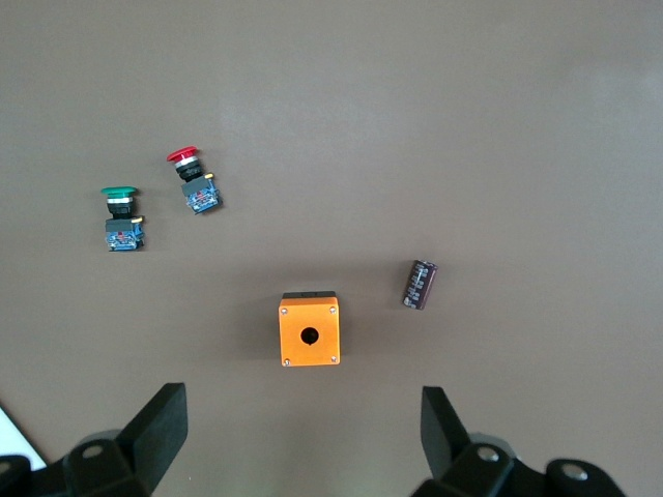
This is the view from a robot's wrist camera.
how far r the fingers from the orange box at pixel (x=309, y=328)
Answer: Roughly 338 mm.
